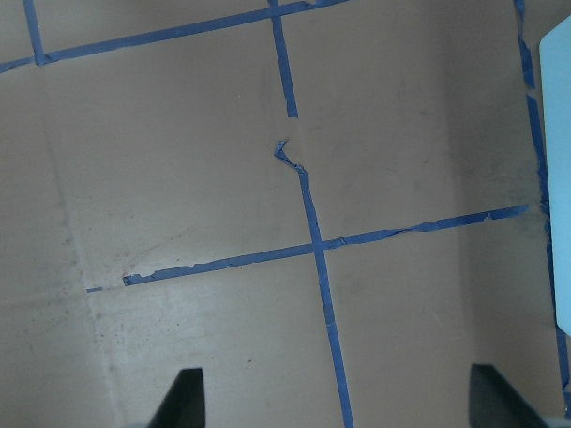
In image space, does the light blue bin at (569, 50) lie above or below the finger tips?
above
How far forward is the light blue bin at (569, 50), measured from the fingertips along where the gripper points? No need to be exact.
0.24 m
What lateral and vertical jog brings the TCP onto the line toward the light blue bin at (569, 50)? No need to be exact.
right 0.23 m / up 0.19 m
